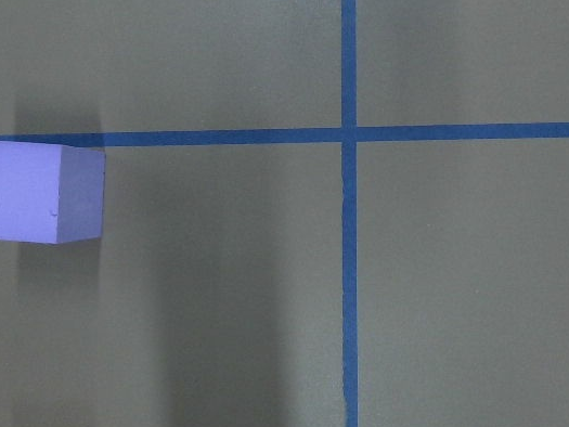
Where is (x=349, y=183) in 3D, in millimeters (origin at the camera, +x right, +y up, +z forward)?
(45, 21, 346)

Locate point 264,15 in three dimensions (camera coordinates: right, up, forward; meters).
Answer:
(-0.014, 0.138, 0.348)

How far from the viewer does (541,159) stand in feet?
1.102

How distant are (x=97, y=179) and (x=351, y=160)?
6.97 inches

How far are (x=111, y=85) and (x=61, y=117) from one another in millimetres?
44

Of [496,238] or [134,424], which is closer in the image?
[496,238]

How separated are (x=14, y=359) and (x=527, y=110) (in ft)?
1.320

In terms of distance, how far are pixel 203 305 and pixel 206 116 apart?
0.133 m

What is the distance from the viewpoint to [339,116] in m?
0.346

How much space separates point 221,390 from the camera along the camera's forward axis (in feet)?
1.169

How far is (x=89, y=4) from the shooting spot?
35.8cm

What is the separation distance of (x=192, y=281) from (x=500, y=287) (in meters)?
0.212

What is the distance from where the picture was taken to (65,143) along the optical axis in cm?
36.2

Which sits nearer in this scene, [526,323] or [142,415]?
[526,323]

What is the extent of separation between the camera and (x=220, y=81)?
352 mm

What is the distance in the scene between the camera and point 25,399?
1.208 feet

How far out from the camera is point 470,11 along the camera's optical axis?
0.337 meters

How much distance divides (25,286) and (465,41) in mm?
355

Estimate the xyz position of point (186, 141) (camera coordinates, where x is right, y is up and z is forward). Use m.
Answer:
(-0.069, 0.051, 0.354)

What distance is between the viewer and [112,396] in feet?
1.191

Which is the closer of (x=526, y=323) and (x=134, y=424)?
(x=526, y=323)
